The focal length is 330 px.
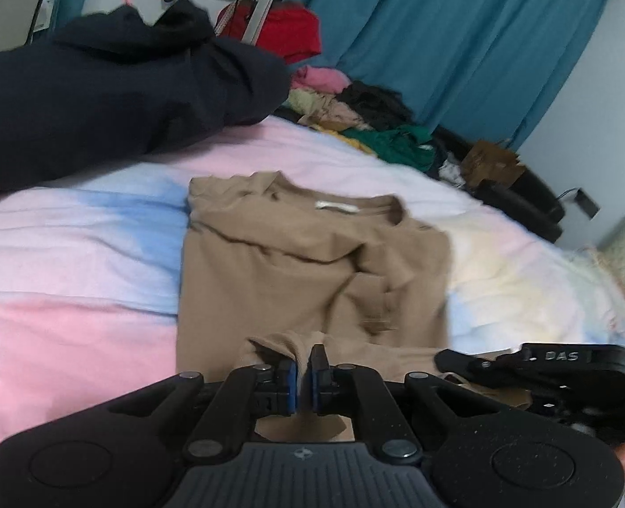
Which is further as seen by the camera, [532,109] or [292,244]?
[532,109]

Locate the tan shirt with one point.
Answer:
(301,270)

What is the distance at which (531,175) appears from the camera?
5.058 ft

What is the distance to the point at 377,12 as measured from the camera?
4.024ft

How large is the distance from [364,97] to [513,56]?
3.396 feet

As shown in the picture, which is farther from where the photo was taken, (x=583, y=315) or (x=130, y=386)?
(x=583, y=315)

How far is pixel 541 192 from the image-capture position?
148.4 cm

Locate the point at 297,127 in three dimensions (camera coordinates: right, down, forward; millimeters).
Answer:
(-30, -265, 657)

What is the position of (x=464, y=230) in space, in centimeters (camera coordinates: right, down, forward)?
(31.2, -5.1, 62.7)

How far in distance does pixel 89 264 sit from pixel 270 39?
111.7cm

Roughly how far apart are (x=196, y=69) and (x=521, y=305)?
70.0 centimetres

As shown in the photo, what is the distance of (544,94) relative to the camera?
152.3 cm

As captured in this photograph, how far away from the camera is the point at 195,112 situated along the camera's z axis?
349mm

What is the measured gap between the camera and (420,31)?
4.247 ft

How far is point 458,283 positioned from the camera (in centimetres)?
52.5

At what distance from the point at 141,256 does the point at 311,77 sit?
1.247 metres

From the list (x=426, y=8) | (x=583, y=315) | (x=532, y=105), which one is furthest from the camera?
(x=532, y=105)

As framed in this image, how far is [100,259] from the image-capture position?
0.254m

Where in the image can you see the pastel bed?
(57, 274)
